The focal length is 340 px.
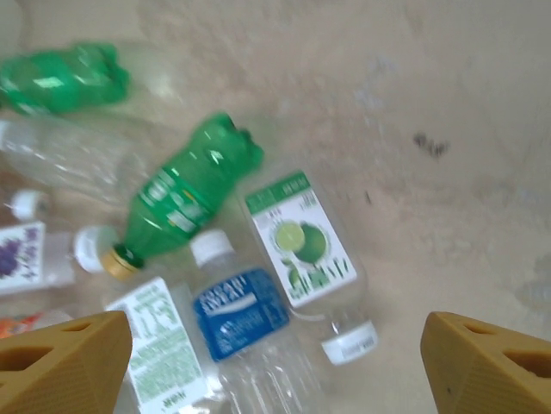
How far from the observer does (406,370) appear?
0.849 ft

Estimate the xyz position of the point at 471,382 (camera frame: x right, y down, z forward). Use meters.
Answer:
(0.042, 0.038, 0.072)

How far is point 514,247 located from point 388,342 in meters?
0.126

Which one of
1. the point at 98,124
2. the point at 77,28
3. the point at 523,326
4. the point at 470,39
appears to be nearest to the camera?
the point at 523,326

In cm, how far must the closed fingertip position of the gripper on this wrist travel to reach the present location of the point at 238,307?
14.1

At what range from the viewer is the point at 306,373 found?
269 mm

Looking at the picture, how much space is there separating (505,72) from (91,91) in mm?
393

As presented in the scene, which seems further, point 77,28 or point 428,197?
point 77,28

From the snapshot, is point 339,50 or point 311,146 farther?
point 339,50

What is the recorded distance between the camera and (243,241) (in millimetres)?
304

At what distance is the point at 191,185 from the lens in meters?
0.265

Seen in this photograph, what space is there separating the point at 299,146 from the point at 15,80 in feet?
0.906

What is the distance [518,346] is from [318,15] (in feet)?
1.192

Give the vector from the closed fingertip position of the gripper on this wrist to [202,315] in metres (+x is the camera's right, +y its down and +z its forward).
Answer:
(-0.049, 0.042, 0.139)

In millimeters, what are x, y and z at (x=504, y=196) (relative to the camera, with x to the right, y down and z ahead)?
(193, -7, 280)

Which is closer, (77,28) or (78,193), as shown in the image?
(78,193)

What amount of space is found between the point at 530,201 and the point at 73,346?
32.7cm

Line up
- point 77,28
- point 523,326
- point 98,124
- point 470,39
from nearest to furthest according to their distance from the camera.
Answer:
point 523,326
point 470,39
point 98,124
point 77,28

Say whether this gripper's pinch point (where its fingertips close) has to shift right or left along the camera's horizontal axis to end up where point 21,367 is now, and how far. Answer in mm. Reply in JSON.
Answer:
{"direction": "left", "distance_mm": 55}

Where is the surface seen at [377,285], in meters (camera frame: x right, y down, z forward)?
(0.085, 0.066, 0.278)

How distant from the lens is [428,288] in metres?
0.271

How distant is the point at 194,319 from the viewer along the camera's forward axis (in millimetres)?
256

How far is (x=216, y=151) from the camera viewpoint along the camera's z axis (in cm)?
27.2

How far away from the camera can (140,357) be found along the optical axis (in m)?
0.252

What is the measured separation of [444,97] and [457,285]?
6.65 inches

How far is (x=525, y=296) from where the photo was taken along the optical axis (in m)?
0.259

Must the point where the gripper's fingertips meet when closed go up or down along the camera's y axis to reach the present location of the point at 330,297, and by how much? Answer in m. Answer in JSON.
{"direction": "down", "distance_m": 0.032}
